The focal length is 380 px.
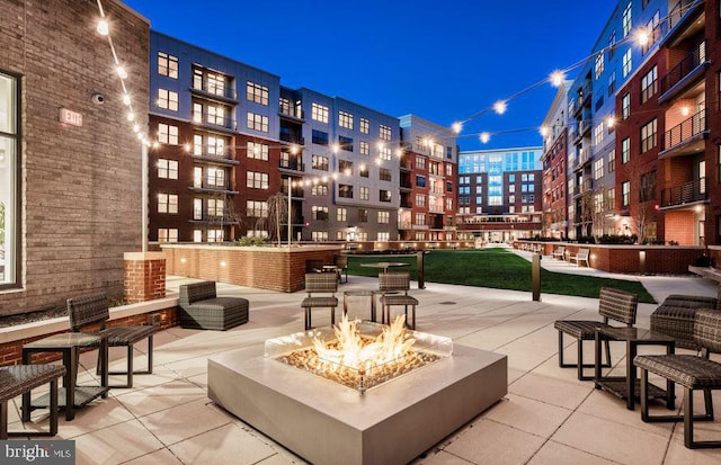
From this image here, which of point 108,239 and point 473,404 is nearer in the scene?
point 473,404

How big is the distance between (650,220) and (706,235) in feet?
20.6

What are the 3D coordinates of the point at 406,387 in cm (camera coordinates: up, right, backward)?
(-139, 41, -342)

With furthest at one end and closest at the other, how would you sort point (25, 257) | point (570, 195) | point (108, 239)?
point (570, 195), point (108, 239), point (25, 257)

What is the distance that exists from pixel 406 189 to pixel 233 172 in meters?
28.0

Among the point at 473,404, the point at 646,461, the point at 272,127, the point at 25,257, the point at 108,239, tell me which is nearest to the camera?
the point at 646,461

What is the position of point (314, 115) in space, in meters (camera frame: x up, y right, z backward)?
(13.60, -5.30, -44.50)

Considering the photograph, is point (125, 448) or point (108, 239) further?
point (108, 239)

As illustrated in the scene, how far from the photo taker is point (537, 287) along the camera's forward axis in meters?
10.6

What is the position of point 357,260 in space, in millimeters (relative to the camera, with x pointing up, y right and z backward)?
(-2283, -228, -31078)

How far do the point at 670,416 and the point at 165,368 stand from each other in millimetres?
6062

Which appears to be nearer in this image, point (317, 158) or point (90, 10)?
point (90, 10)

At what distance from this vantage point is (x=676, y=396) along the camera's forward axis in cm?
444

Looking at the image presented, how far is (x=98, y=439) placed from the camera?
349cm

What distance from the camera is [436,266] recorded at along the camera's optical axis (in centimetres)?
2448

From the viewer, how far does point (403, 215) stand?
190 feet

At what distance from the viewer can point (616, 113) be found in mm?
31250

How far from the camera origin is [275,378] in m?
3.65

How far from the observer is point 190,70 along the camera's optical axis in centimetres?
3344

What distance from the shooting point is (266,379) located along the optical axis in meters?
3.62

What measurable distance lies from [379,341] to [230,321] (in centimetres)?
406

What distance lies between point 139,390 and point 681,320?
301 inches

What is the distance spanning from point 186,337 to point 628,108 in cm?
3408
